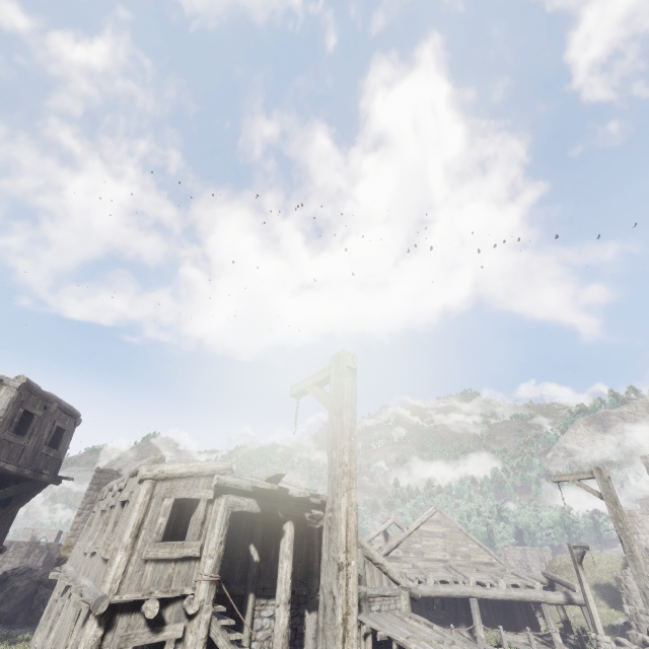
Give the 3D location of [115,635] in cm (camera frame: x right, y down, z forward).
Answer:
(-445, 660, 689)

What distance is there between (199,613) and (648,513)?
111 ft

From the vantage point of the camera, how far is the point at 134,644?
695cm

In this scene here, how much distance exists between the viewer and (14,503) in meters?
14.2

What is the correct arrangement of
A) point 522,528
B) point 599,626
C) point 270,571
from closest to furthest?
point 270,571
point 599,626
point 522,528

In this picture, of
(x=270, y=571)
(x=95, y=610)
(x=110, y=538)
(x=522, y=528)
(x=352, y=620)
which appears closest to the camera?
(x=352, y=620)

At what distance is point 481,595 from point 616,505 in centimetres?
1242

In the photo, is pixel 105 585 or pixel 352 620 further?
pixel 105 585

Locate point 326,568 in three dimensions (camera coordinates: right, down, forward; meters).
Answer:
(0.02, 2.62, 3.48)

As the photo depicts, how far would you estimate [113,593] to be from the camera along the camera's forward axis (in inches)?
280

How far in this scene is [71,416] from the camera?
1592cm

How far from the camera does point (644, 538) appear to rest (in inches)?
853

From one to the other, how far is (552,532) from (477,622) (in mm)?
65003

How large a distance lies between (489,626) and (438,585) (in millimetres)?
4581

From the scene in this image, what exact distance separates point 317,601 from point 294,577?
3.96 ft

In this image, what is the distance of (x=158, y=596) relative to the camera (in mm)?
7434

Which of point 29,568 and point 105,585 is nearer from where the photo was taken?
point 105,585

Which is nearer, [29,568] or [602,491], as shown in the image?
[602,491]

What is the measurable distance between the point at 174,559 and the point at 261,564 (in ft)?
13.1

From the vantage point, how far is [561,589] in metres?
27.5

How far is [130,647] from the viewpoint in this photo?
6902 millimetres

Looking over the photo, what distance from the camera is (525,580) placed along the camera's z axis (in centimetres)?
1875

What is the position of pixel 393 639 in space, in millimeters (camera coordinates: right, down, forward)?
(2278, 10325, 10641)
